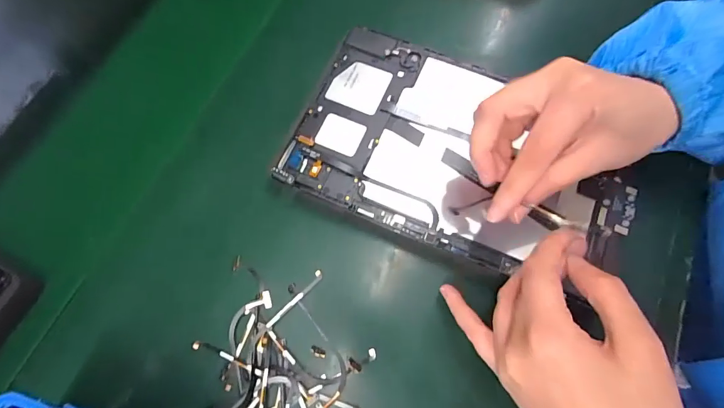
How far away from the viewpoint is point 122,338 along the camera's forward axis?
27.9 cm

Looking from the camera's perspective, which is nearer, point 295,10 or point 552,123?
point 552,123

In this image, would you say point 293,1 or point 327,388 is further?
point 293,1

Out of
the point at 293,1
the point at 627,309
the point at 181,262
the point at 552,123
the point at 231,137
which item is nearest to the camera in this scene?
the point at 627,309

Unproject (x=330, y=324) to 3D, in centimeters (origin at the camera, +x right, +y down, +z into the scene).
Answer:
(-2.2, 8.5, 28.1)

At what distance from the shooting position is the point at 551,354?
181mm

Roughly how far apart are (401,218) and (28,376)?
0.28m

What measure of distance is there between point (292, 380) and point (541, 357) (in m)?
0.16

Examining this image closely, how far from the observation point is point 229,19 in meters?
0.38

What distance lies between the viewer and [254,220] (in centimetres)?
30.9

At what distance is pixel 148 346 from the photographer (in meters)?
0.28

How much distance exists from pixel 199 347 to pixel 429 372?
0.16 metres

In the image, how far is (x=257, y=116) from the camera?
0.35 metres

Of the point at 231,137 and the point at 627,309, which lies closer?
the point at 627,309

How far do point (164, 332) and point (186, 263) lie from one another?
0.05m

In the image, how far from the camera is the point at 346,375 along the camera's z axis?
0.880ft

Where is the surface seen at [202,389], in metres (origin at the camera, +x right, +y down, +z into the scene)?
(-0.106, 0.123, 0.265)

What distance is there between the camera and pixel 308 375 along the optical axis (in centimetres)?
26.8

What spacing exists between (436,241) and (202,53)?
279mm

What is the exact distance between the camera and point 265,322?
10.89 inches

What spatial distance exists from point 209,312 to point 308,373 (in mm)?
83

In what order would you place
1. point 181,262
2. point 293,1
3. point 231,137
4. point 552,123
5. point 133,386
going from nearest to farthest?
1. point 552,123
2. point 133,386
3. point 181,262
4. point 231,137
5. point 293,1

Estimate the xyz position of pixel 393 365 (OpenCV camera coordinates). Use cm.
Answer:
(2.1, 11.0, 27.0)
